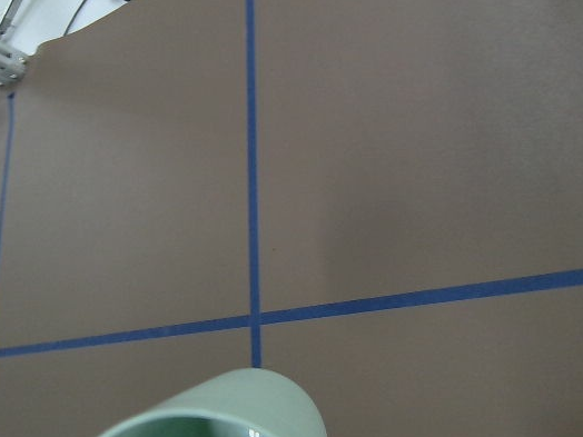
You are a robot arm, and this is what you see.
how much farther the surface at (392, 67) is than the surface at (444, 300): 63 millimetres
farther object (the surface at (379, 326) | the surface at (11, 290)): the surface at (11, 290)
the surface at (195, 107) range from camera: 526 millimetres
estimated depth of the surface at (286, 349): 410 millimetres
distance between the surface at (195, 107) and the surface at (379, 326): 294 millimetres
